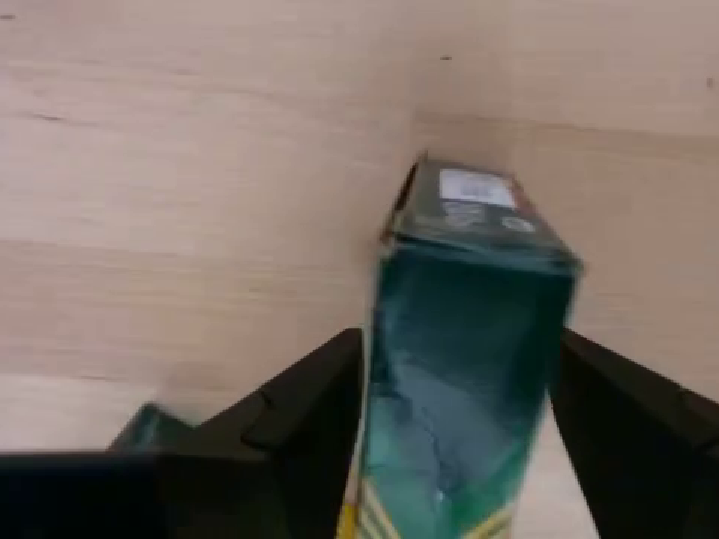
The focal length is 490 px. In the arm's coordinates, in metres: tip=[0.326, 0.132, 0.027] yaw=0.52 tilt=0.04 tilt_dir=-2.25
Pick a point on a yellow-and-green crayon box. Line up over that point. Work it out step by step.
Yellow-and-green crayon box: at (466, 358)
Spot straight below the gripper: (461, 348)
Gap right in the image ≈ -0.002 m
Gap up in the image ≈ 0.019 m, ignoring height (the point only appears below the landing spot because of the viewpoint)
Image right, in the arm's axes = (cos(yaw), sin(yaw)) = (cos(0.52), sin(0.52)) = (0.868, 0.497)
Image up, in the arm's axes = (-sin(yaw), cos(yaw)) = (-0.497, 0.868)
Move = gap right × image right + gap up × image up = -0.002 × (0.868, 0.497) + 0.019 × (-0.497, 0.868) = (-0.011, 0.015) m
Goal = tip + move = (0.326, 0.132) + (-0.011, 0.015) = (0.315, 0.147) m
Length of the move = √((-0.011)² + 0.015²) = 0.019 m
Already lined up (within 0.02 m)? 0.019 < 0.02, so yes
